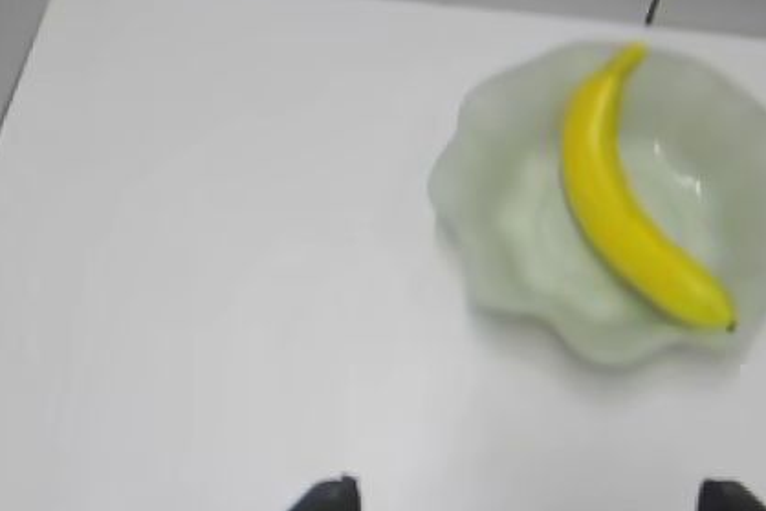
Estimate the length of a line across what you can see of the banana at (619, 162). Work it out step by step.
True size ≈ 15.4 cm
Edge pixels: (590, 76), (672, 315)
Apparent size = √((672 − 590)² + (315 − 76)²) = 253 px
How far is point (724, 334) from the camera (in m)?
0.486
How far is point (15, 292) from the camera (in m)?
0.511
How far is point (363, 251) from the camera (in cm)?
53.5
